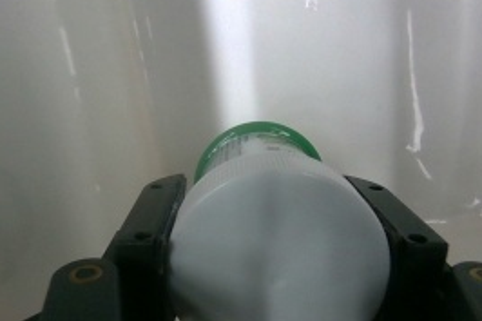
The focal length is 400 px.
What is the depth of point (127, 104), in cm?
17.9
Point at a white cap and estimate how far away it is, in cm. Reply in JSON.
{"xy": [279, 262], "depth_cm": 7.6}
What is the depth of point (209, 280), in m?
0.08
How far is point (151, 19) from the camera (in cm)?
16.7
